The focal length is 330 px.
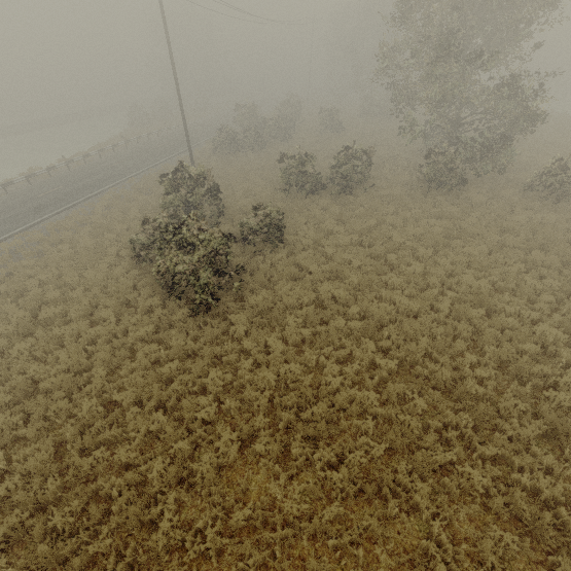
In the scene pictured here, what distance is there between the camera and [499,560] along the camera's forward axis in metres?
5.58

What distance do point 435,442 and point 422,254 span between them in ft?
27.7

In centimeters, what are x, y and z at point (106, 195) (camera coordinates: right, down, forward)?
(-1192, -598, 2232)

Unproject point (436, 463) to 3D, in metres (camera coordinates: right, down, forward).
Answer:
(3.20, 3.75, 6.87)

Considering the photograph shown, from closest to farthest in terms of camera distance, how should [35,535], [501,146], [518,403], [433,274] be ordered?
[35,535] → [518,403] → [433,274] → [501,146]

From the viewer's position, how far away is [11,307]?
13268mm

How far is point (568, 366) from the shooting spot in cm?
920

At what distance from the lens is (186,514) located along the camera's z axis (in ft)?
22.6

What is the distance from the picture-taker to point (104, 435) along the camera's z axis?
27.5ft

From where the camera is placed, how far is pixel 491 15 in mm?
19461

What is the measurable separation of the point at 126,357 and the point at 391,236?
1269 centimetres

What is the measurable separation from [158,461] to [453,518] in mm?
6251

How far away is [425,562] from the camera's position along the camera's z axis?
593 centimetres

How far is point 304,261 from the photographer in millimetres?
14254

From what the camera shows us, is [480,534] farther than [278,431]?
No

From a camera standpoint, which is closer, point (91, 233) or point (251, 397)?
point (251, 397)

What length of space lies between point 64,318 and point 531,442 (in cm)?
1486

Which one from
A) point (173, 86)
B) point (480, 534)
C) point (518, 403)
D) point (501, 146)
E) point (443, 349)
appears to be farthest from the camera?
point (173, 86)

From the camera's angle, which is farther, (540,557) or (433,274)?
(433,274)

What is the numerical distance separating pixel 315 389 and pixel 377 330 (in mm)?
3169

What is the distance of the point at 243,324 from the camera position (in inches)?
453

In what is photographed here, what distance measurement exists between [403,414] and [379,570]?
350cm

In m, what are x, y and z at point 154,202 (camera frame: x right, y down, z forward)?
(-8.41, -5.39, 21.51)
